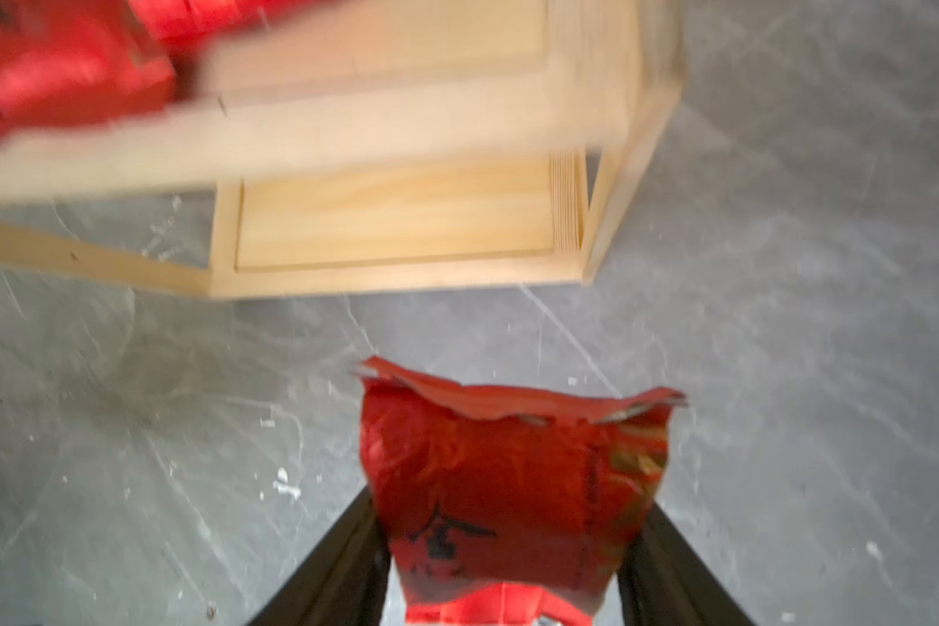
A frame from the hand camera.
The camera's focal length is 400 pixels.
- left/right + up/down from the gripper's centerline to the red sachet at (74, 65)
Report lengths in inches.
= 5 to the left, then 3 up
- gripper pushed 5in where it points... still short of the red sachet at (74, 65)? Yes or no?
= No
